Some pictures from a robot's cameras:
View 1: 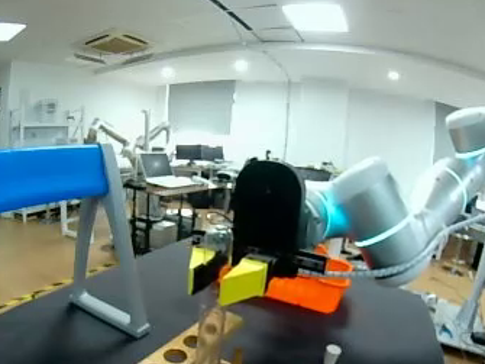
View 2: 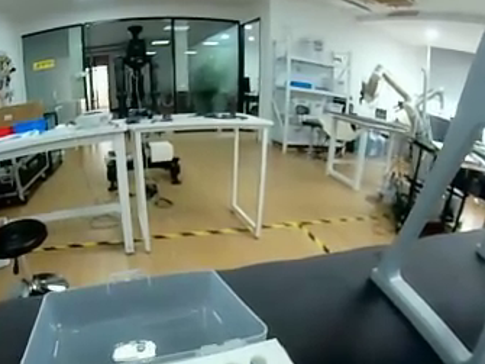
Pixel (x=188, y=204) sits 8.0 ft from the camera.
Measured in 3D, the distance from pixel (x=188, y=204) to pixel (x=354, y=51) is 13.7 ft.
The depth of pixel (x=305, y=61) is 14.7 ft.
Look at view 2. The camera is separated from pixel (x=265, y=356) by 0.4 ft.
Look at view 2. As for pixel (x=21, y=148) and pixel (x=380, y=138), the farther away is pixel (x=380, y=138).
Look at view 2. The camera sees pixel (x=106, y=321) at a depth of 0.6 ft.
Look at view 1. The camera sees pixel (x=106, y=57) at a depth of 14.4 ft.
